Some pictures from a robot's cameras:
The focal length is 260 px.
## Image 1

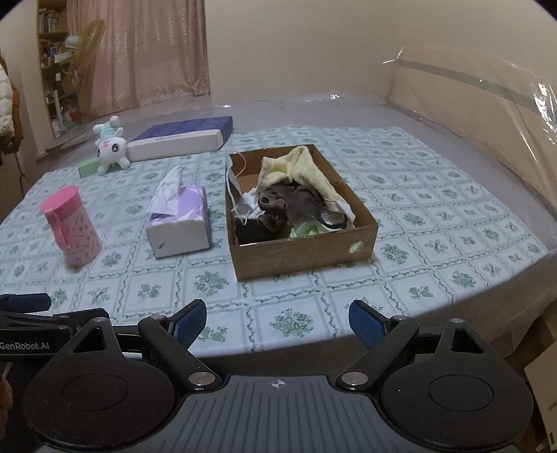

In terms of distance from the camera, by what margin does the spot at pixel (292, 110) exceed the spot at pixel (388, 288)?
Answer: 82.8 cm
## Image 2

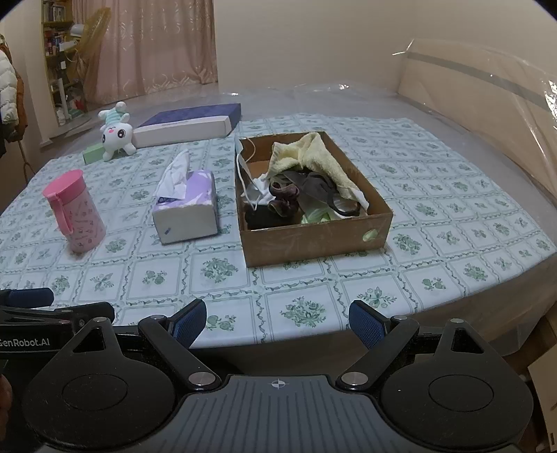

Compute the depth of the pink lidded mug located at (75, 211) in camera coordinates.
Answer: 35.3 cm
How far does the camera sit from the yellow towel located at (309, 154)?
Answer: 45.1 cm
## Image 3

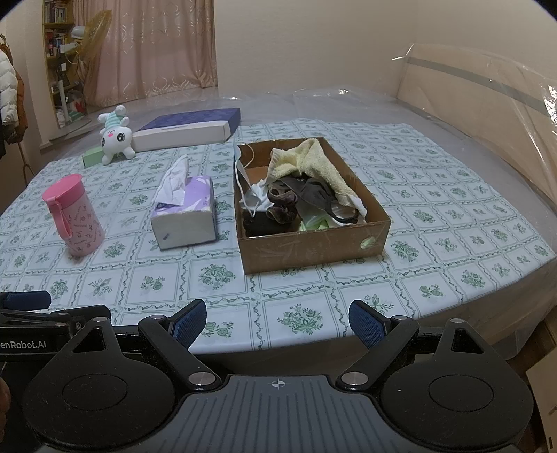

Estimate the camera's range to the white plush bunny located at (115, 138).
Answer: 66.6 cm
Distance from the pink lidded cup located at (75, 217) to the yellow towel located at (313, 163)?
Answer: 43.7 cm
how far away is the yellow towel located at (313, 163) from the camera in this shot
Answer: 43.5 cm
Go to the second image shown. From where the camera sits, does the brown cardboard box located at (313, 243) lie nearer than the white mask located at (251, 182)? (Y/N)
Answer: Y
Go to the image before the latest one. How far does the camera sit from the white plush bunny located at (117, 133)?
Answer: 66.3 cm
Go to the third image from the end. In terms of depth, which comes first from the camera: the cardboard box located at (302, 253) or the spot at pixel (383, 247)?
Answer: the cardboard box located at (302, 253)
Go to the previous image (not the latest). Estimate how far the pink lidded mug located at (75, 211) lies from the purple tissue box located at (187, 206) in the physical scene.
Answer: 22.1 cm
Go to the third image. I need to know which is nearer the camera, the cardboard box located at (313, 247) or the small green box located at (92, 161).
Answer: the cardboard box
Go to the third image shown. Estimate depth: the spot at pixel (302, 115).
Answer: 97.3 cm
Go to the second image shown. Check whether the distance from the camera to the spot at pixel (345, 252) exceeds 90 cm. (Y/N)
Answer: N
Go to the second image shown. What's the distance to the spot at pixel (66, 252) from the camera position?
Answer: 39.2 cm
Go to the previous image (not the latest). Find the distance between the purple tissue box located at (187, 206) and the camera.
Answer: 36.7 cm
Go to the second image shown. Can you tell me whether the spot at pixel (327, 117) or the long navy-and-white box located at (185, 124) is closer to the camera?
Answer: the long navy-and-white box located at (185, 124)
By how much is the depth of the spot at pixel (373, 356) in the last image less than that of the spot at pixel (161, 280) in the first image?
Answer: 30.1 cm
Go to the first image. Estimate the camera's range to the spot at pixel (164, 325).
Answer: 10.0 cm
